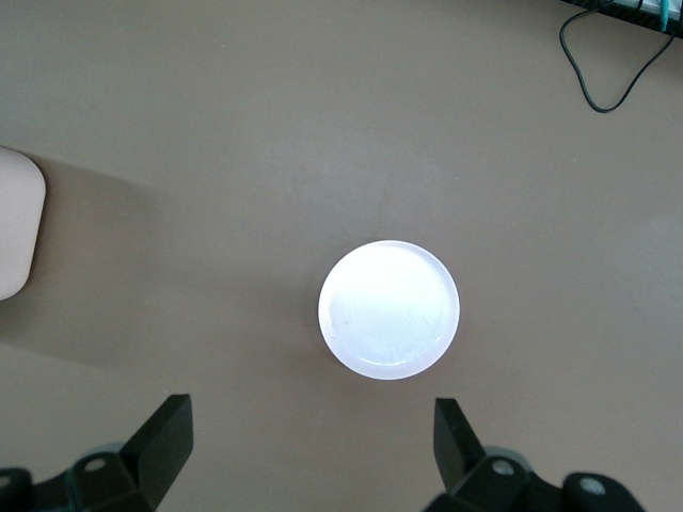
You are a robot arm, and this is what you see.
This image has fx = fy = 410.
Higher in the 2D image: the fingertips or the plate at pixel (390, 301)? The plate at pixel (390, 301) is higher in the 2D image.
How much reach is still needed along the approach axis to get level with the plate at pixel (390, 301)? Still 38.2 centimetres.
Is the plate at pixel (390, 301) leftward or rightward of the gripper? Right!
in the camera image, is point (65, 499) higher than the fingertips No.
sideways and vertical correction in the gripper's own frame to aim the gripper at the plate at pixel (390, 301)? It's 7.5 centimetres right and 4.3 centimetres down in the gripper's frame.
